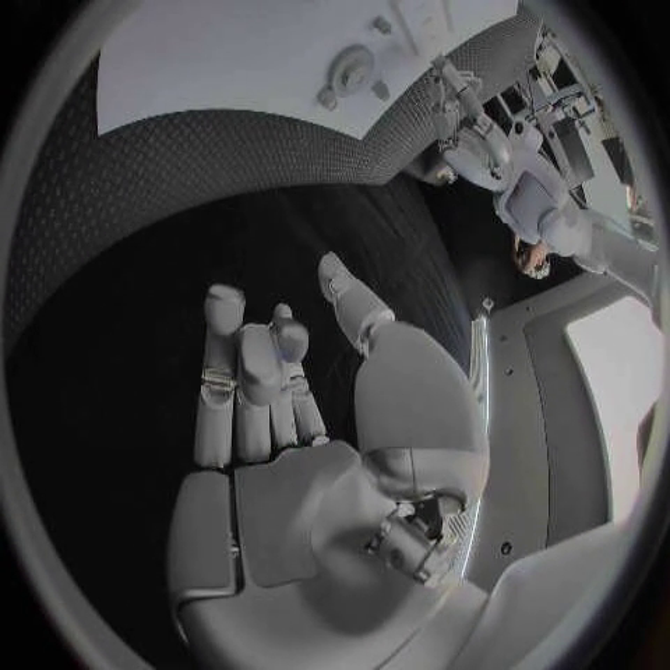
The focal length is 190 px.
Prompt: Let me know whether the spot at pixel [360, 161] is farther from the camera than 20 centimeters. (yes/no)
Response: yes

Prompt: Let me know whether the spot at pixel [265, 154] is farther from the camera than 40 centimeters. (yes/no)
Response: no

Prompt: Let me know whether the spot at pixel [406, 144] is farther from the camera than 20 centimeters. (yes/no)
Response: yes

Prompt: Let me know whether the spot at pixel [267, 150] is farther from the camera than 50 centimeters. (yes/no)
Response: no

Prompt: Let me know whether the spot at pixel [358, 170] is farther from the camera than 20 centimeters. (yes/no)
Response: yes

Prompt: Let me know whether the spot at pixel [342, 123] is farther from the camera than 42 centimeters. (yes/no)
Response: no

